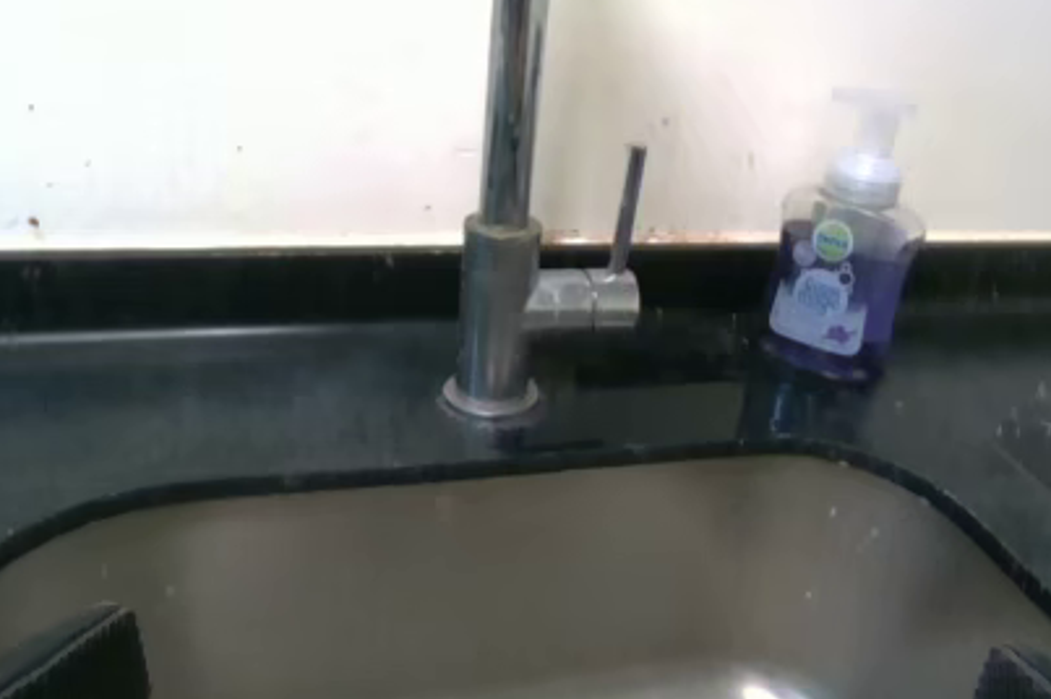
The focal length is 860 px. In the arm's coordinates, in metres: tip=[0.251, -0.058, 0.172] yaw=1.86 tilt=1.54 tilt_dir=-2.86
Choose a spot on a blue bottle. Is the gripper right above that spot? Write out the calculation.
Blue bottle: pixel (854, 236)
Spot straight below the gripper: below the image
Error right in the image ≈ 0.165 m
Error up in the image ≈ 0.388 m
Image right, in the arm's axes = (cos(yaw), sin(yaw)) = (cos(1.86), sin(1.86)) = (-0.285, 0.958)
Image up, in the arm's axes = (-sin(yaw), cos(yaw)) = (-0.958, -0.285)
Move = error right × image right + error up × image up = 0.165 × (-0.285, 0.958) + 0.388 × (-0.958, -0.285) = (-0.419, 0.047) m
New position = tip + move = (0.251, -0.058) + (-0.419, 0.047) = (-0.168, -0.011) m
Distance to move = √((-0.419)² + 0.047²) = 0.422 m
Lined up (within 0.02 m)? 0.422 ≥ 0.02, so no
